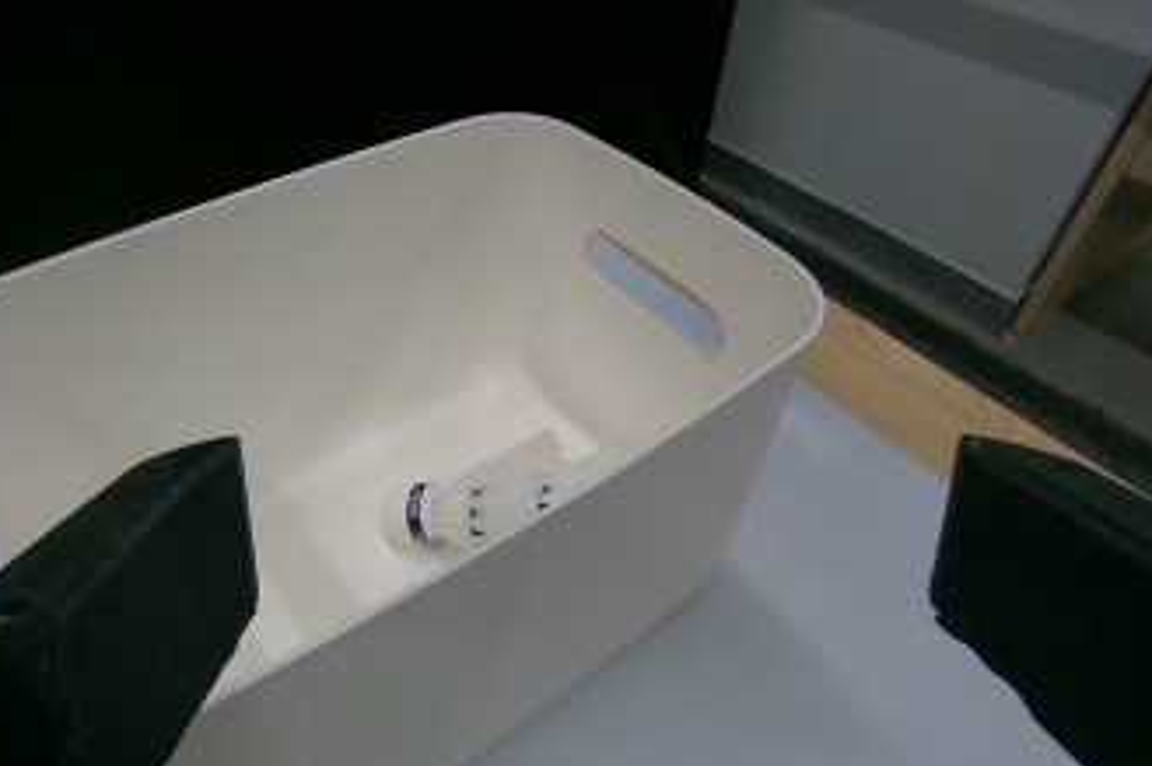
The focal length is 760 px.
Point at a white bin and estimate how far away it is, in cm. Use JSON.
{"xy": [372, 320], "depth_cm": 34.9}
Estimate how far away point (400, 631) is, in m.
0.175
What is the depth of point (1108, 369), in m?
1.311
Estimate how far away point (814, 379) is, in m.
0.446
